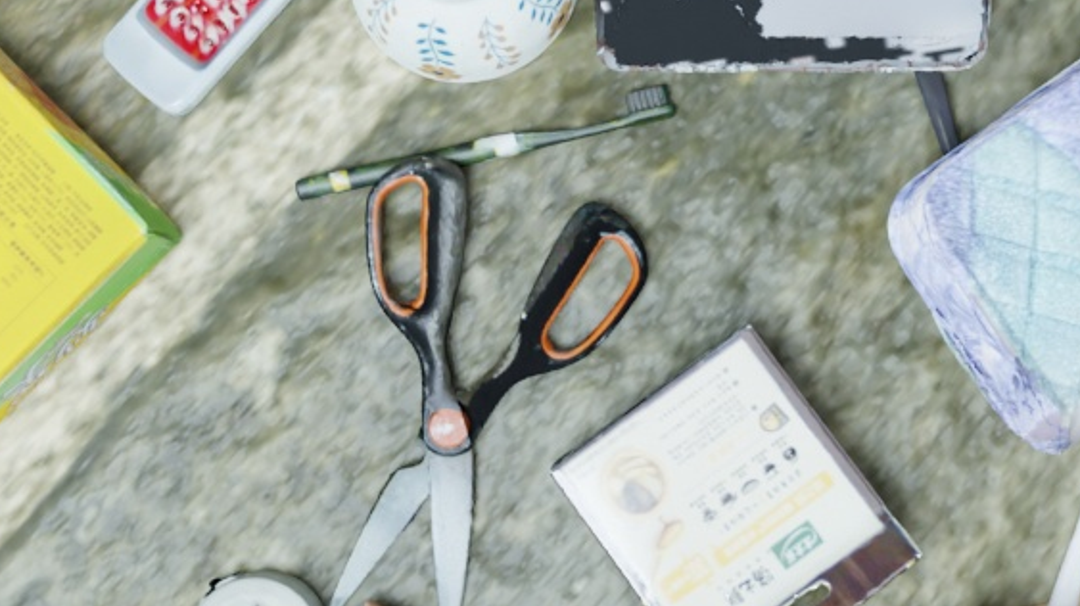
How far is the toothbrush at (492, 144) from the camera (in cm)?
84.2
